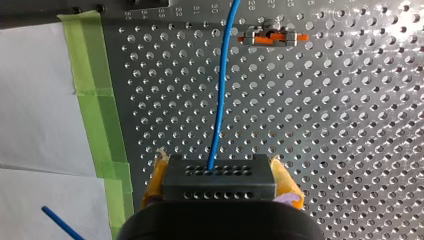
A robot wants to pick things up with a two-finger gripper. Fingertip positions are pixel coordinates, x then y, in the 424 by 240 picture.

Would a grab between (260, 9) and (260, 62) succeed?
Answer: Yes

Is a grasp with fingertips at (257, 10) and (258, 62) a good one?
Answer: Yes

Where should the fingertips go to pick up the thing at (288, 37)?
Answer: [[268, 60], [273, 11]]

